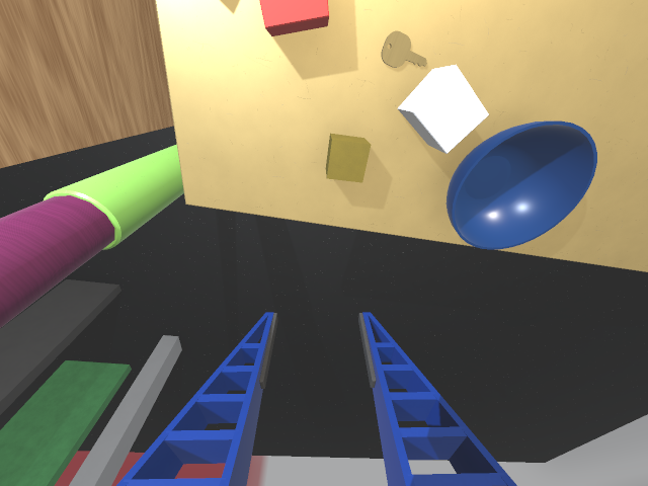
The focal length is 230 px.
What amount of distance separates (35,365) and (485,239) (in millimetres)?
1792

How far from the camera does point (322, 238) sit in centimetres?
135.5

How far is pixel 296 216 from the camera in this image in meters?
0.332

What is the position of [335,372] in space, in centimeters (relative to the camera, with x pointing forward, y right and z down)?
(215.7, 10.8, 119.6)

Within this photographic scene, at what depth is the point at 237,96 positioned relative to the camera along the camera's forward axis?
0.826ft

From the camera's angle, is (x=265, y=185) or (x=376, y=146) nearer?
(x=376, y=146)

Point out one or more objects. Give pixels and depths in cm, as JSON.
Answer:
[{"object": "bowl", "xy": [520, 183], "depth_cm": 30.4}, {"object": "cube", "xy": [346, 158], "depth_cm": 25.0}, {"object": "block", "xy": [443, 108], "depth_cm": 21.9}, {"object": "key", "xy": [400, 51], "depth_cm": 23.2}]

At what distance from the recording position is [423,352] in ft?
6.639

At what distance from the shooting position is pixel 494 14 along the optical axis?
22.1cm

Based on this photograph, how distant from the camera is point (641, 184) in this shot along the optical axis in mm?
320

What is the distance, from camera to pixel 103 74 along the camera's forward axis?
47.0cm

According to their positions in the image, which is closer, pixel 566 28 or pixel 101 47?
pixel 566 28

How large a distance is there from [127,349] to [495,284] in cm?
284.8

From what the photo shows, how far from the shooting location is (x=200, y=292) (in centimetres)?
156.2

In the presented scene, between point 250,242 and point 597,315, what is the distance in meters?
2.653

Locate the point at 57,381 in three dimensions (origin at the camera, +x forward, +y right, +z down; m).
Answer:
(1.812, -2.076, 1.076)

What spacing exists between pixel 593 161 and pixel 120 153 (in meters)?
1.508

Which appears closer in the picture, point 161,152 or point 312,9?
point 312,9
